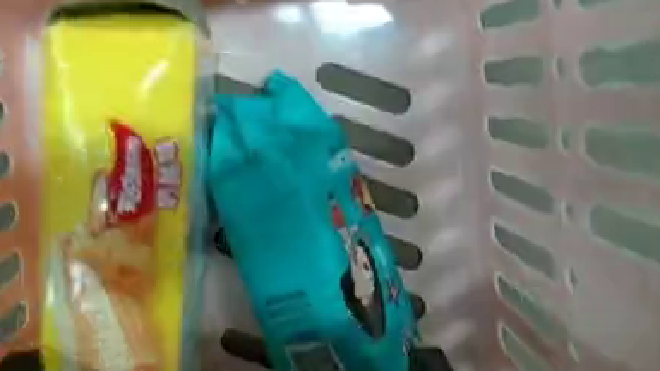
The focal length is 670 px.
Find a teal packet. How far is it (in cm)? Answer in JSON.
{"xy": [316, 277], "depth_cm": 18.6}
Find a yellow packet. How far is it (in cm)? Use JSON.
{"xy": [122, 277], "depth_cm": 14.0}
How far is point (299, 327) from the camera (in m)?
0.190
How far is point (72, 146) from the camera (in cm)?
13.8
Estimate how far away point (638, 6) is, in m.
0.121
